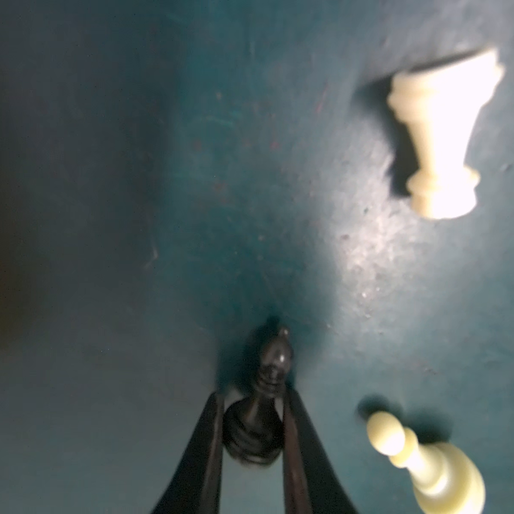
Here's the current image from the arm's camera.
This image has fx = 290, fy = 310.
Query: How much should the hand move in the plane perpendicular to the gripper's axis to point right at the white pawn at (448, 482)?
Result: 5.9 cm to the right / 1.0 cm down
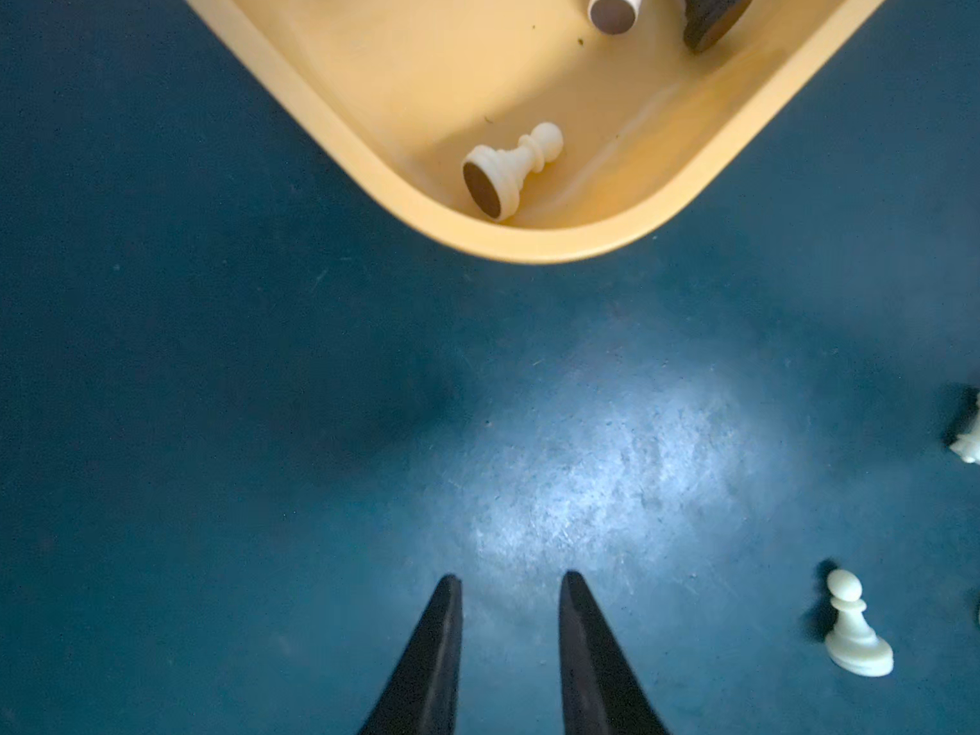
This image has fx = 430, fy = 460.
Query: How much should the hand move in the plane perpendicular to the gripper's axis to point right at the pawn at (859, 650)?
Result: 13.5 cm to the right / 7.9 cm down
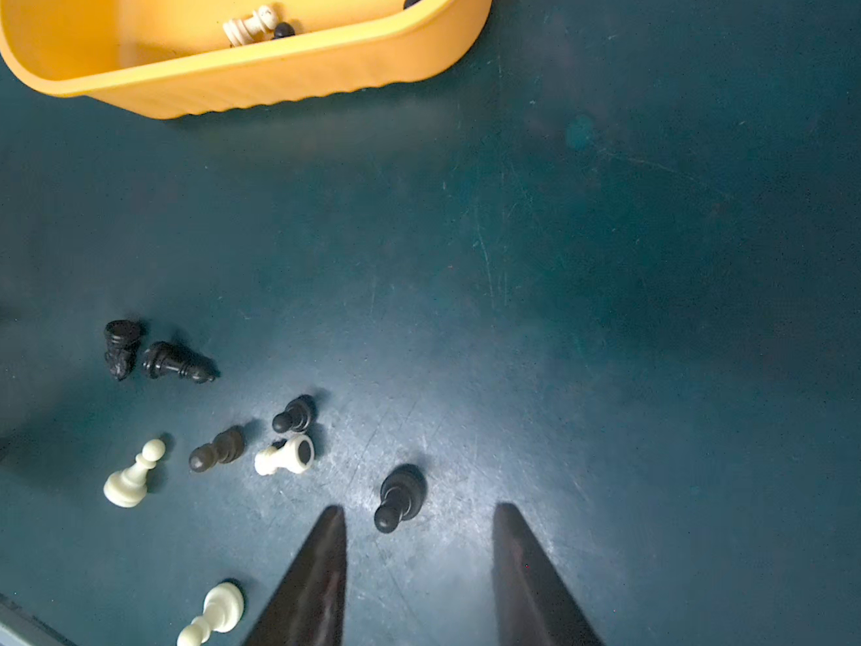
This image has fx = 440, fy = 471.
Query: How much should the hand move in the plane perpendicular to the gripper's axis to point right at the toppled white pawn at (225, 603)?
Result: 9.8 cm to the left / 16.0 cm down
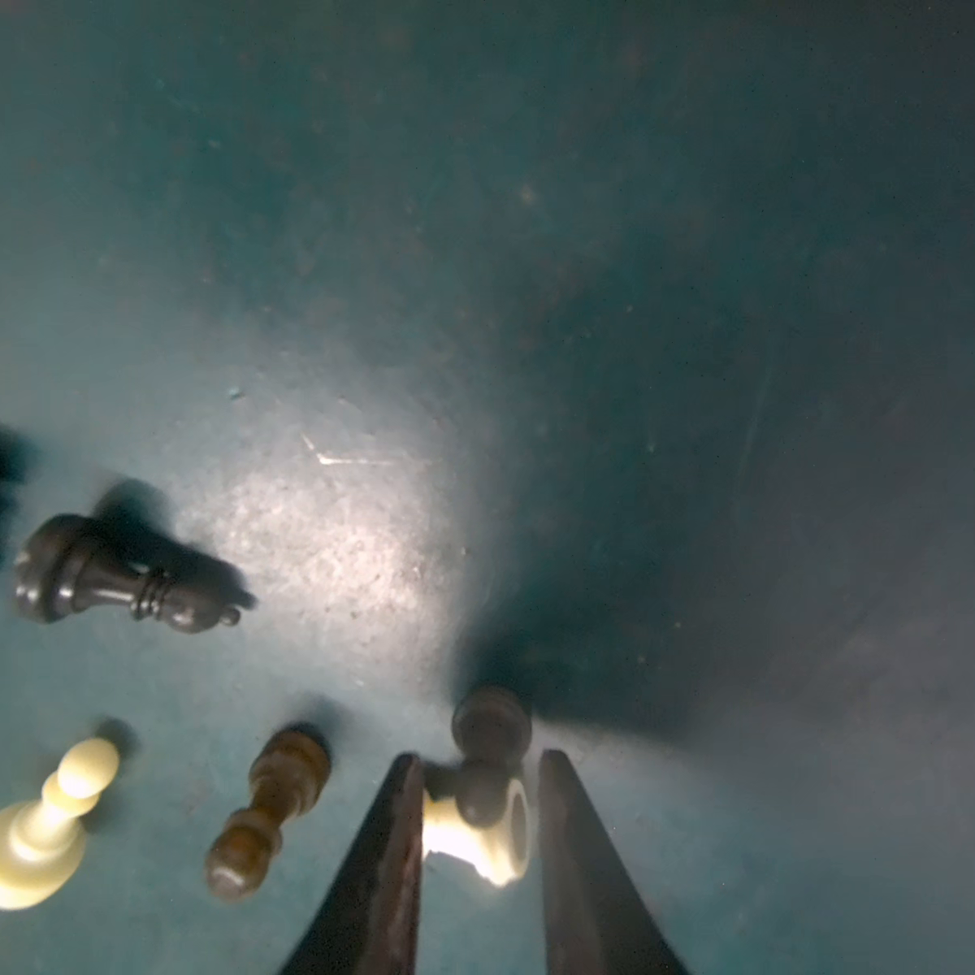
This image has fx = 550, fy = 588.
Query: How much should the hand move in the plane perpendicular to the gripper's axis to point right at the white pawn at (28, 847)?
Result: 9.8 cm to the left / 3.6 cm down
